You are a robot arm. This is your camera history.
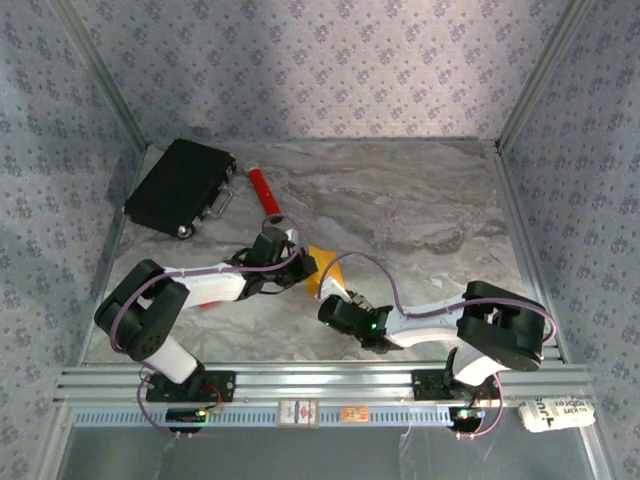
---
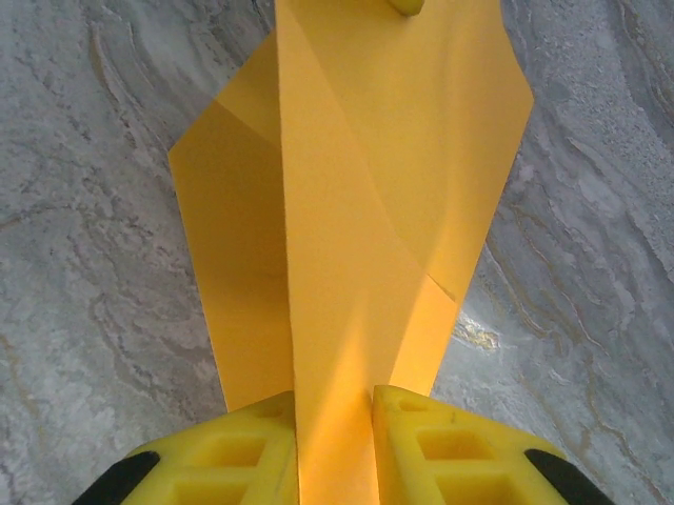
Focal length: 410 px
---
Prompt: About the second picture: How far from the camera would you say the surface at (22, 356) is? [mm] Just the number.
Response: 93

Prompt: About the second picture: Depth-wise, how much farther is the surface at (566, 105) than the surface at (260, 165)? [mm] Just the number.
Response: 61

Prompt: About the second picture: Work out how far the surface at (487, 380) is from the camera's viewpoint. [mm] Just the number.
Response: 128

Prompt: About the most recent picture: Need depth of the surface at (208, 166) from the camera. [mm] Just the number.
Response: 117

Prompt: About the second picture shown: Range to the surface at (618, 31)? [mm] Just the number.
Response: 211

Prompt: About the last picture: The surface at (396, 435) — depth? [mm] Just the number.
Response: 69

